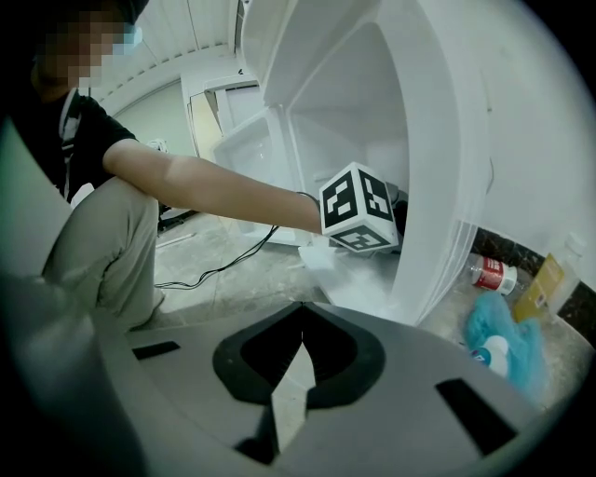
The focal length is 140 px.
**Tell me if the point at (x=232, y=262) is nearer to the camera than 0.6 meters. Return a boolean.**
True

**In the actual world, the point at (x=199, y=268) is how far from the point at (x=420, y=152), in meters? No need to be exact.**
0.67 meters

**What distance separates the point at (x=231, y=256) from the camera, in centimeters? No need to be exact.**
52 centimeters

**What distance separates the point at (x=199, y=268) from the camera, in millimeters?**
491 millimeters

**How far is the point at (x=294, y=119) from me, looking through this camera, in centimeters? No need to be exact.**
23 centimeters

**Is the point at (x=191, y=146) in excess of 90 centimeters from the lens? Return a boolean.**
True

